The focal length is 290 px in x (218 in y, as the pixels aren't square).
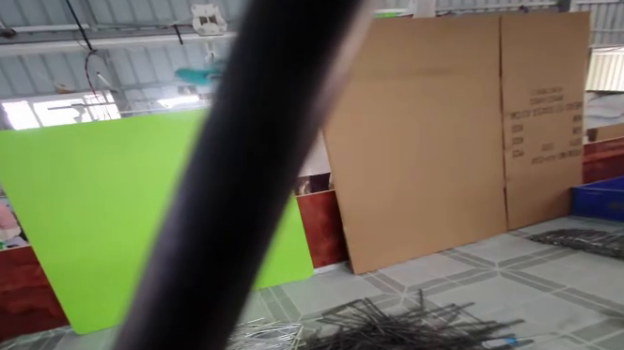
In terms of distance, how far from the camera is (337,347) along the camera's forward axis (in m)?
0.457

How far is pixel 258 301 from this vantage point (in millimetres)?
660

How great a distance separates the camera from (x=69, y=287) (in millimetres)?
554

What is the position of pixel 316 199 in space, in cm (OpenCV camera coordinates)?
(1.0, 8.9, 79.7)

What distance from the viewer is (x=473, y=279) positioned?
72.3 cm

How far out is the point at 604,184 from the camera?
1.206 meters

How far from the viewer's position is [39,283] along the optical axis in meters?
0.565

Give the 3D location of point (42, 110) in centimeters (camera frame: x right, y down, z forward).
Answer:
(-276.7, -88.3, 290.3)

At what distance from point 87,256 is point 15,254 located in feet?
0.544

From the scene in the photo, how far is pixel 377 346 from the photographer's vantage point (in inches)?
18.05

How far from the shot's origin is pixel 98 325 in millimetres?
576

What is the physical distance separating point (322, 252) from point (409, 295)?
0.259m

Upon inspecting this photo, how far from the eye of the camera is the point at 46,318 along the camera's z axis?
575mm

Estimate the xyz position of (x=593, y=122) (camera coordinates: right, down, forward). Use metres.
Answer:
(4.076, -0.928, 5.257)
